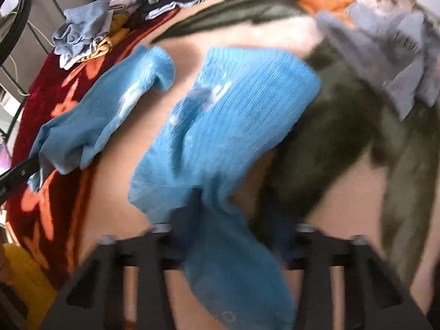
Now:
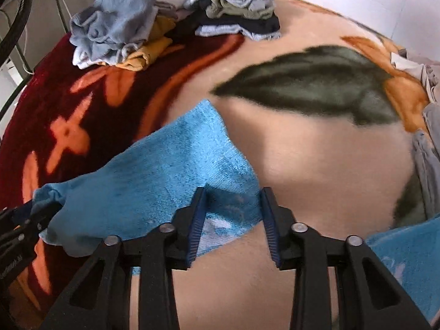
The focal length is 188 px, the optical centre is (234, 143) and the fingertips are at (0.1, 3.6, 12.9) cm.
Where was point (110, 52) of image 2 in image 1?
[85, 46]
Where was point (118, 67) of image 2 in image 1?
[92, 57]
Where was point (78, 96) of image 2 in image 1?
[68, 86]
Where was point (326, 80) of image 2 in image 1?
[237, 10]
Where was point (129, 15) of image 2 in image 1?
[92, 20]
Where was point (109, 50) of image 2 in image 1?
[84, 45]
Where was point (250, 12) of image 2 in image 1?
out of view
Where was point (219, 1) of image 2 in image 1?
out of view
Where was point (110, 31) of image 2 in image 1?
[81, 34]
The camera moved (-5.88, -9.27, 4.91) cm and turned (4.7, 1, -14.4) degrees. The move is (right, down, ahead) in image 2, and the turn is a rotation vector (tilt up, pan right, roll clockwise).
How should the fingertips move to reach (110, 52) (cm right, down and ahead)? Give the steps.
In image 1: (85, 46)
Lens distortion: too large to triangulate
Depth by eye ≈ 17.0 cm
Right of the camera ≈ -14.9 cm
Down from the camera ≈ -11.0 cm
From the fingertips = (right, down, depth) − fingertips = (-14.9, -11.0, 17.0) − (0.1, 3.6, 12.9) = (-15.0, -14.6, 4.1) cm
Is that point where the fingertips would close? no
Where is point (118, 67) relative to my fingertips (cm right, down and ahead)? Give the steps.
In image 1: (92, 57)
Lens distortion: too large to triangulate
Depth by eye ≈ 20.4 cm
Right of the camera ≈ -15.9 cm
Down from the camera ≈ -10.4 cm
From the fingertips = (right, down, depth) − fingertips = (-15.9, -10.4, 20.4) − (0.1, 3.6, 12.9) = (-16.0, -14.0, 7.5) cm
Is that point where the fingertips would close? no
